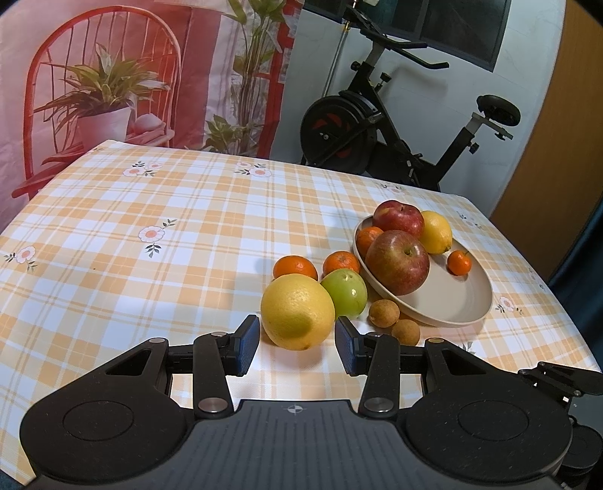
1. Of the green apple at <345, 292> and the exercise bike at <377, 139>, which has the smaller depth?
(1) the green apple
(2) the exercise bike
1
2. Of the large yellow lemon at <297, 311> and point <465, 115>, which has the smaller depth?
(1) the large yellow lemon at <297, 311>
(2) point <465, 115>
1
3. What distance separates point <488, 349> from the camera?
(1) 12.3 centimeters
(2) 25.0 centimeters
2
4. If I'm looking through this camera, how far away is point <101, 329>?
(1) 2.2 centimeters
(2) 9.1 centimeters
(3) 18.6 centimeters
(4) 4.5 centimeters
3
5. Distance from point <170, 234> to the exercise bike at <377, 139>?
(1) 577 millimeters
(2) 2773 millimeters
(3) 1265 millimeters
3
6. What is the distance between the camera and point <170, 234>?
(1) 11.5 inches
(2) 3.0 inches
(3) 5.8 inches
1
